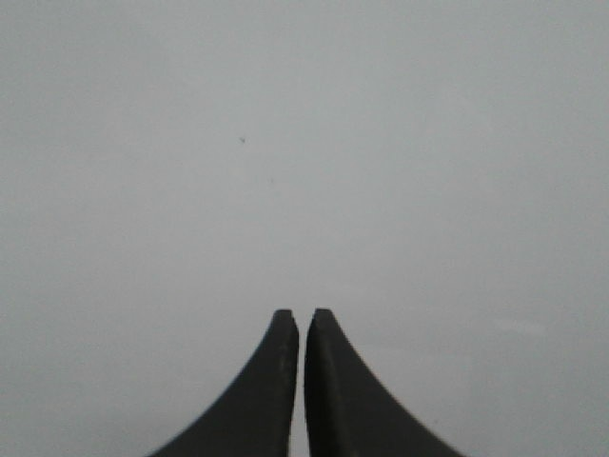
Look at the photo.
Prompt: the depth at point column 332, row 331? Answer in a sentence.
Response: The distance between the lens and point column 332, row 331 is 3.9 inches.

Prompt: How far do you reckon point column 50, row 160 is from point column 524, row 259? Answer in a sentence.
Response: The straight-line distance between point column 50, row 160 and point column 524, row 259 is 9.9 inches.

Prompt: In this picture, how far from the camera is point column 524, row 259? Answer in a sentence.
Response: Point column 524, row 259 appears at a camera distance of 9.9 inches.

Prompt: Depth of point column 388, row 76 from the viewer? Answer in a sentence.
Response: From where the picture was taken, point column 388, row 76 is about 10.0 inches away.

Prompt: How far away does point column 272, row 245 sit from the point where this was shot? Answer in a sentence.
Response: The photo places point column 272, row 245 at a depth of 9.6 inches.

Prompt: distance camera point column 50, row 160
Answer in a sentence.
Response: From the viewpoint of this photo, point column 50, row 160 is 9.4 inches away.

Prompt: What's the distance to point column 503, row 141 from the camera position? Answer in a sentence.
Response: The distance between the lens and point column 503, row 141 is 9.9 inches.

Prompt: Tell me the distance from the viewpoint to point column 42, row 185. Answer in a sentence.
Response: From where the picture was taken, point column 42, row 185 is about 9.4 inches away.

